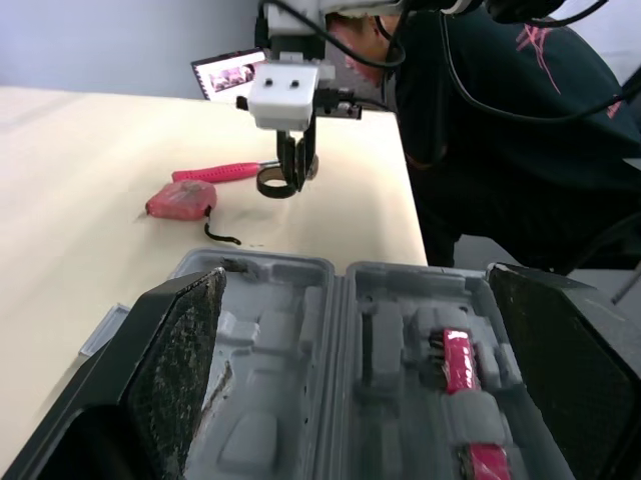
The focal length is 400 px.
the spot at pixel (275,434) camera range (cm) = 20
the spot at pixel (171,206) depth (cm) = 38
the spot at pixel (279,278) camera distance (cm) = 30
